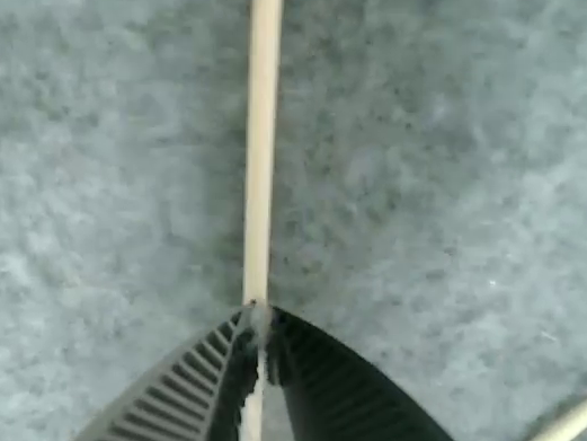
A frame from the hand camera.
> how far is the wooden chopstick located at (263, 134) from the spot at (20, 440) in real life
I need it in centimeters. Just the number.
10.8
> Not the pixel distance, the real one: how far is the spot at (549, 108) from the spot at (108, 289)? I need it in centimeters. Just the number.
11.1
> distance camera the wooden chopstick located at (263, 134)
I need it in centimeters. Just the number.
11.3
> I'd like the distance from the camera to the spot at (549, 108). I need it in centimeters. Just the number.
11.3
